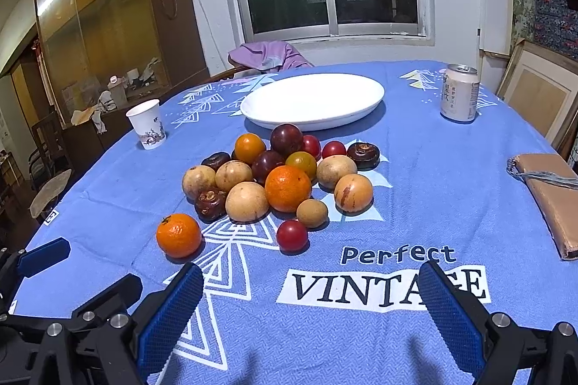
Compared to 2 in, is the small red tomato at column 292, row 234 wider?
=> no
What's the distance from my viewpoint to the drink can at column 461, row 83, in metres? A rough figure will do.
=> 0.35
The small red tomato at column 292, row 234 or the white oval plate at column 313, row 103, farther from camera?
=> white oval plate
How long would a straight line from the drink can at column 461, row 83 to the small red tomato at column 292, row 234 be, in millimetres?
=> 351
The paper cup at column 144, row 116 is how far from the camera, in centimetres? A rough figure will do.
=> 42
